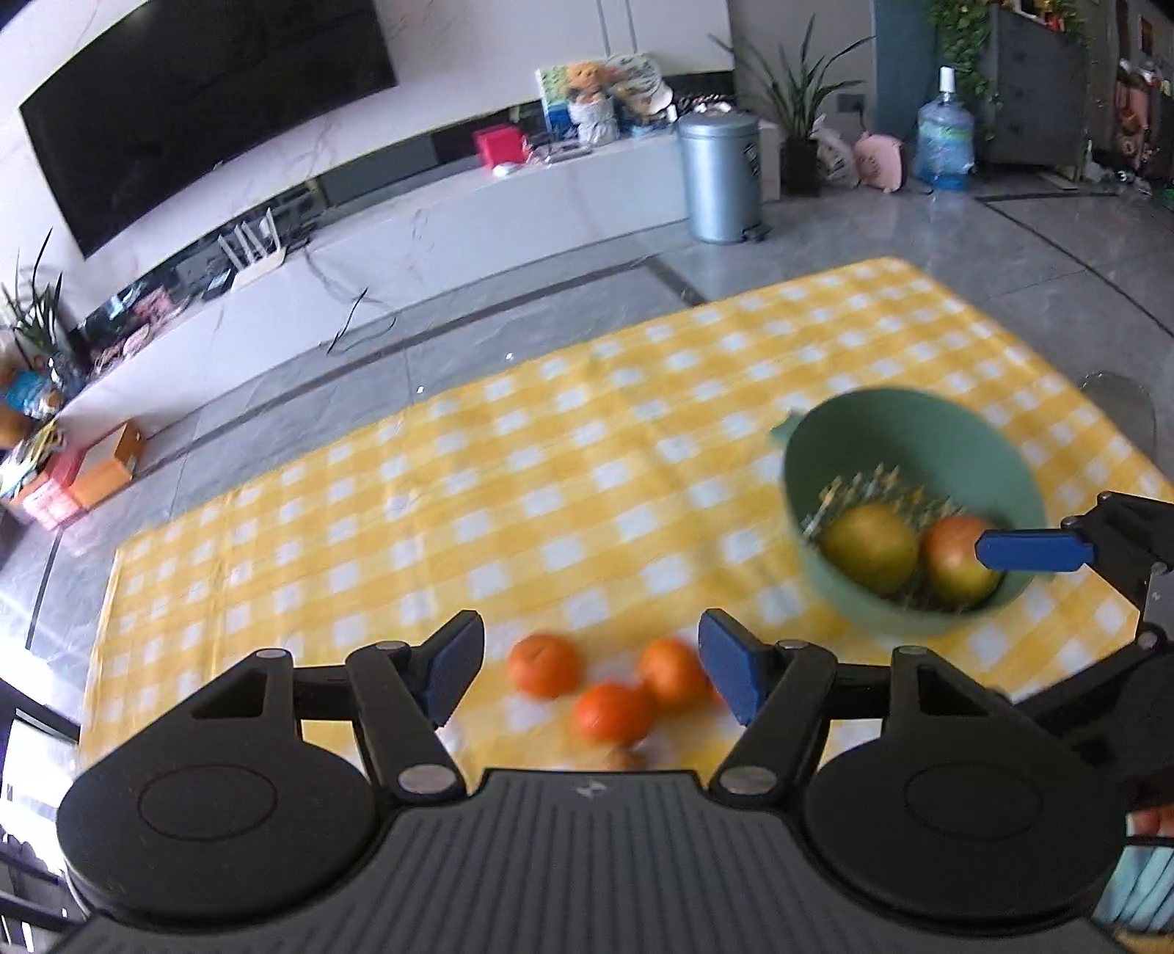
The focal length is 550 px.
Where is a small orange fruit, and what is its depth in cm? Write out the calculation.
Pixel: (544, 664)
Opposite edges: (508, 666), (582, 666)
Size in pixels = 582 - 508 = 74 px
True size ≈ 4.8 cm
Depth = focal length × true size / size in pixels = 550 × 4.8 / 74 = 35.7 cm
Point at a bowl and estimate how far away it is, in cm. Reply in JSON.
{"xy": [943, 448], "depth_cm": 36.8}
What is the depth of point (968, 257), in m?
1.385
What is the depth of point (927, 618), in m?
0.249
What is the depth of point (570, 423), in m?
0.520
